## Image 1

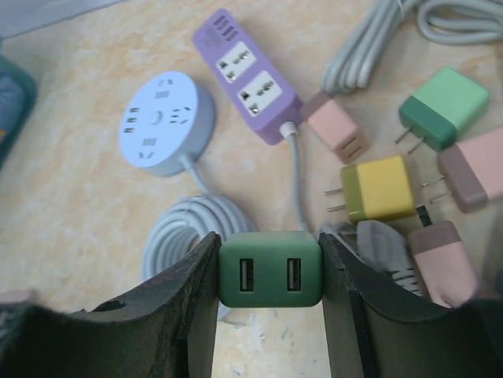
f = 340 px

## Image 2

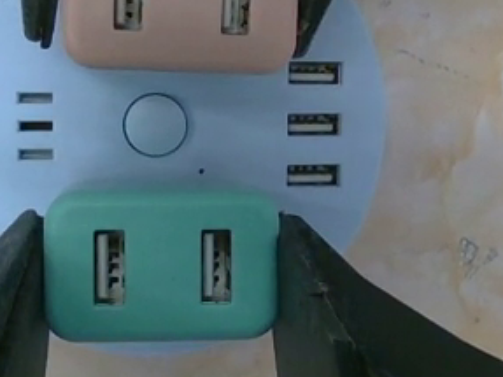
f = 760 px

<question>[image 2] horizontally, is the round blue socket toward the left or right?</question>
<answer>Left.</answer>
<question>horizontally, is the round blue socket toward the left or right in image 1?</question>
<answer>Left.</answer>
